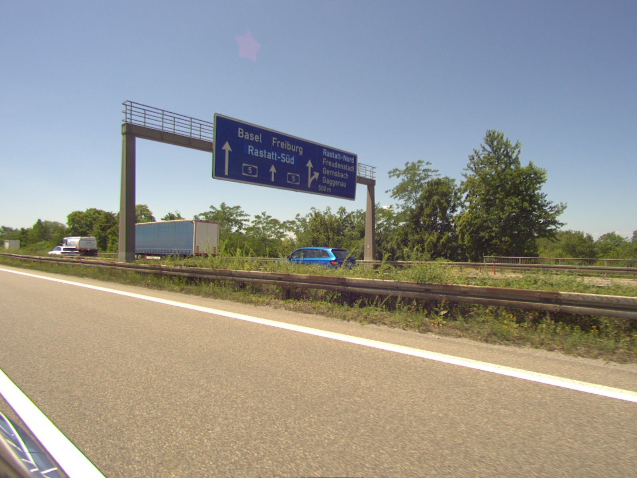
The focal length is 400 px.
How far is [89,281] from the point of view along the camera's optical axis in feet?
51.9

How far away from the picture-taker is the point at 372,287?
7978mm

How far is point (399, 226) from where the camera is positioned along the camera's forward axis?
36.2m

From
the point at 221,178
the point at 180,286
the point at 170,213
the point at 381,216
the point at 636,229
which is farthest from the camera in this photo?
the point at 636,229

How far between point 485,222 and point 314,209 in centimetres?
1965

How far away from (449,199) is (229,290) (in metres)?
25.5

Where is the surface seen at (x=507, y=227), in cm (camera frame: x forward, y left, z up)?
(2725, -1319, 80)

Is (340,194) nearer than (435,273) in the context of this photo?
No

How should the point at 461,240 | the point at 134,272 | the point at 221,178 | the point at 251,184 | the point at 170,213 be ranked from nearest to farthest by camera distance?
the point at 134,272 → the point at 221,178 → the point at 251,184 → the point at 461,240 → the point at 170,213

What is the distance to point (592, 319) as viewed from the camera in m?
5.71

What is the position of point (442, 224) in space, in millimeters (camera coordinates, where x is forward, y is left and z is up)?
(32462, -10232, 1156)

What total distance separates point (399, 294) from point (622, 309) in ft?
11.2

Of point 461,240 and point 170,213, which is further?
point 170,213

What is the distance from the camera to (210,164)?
2169 cm

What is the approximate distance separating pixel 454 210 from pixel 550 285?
2857cm

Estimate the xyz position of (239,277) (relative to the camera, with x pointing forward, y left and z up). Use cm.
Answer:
(1078, 213, -102)

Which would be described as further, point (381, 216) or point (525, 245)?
point (381, 216)

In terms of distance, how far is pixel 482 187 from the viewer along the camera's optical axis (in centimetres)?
2843

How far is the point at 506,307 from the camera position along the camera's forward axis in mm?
7104

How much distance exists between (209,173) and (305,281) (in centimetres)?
1468

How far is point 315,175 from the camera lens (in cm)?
2762

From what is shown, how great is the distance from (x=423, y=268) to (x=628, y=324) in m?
3.07

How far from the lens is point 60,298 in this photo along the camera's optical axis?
11058mm
